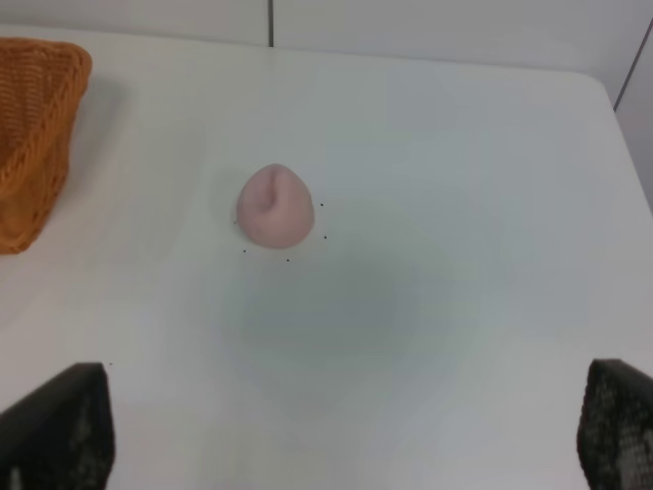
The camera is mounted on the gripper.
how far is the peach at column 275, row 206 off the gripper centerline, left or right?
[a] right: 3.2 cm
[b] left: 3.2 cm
[b] left: 3.2 cm
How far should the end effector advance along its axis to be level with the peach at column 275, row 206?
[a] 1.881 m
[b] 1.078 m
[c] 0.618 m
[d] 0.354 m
[d] 0.354 m
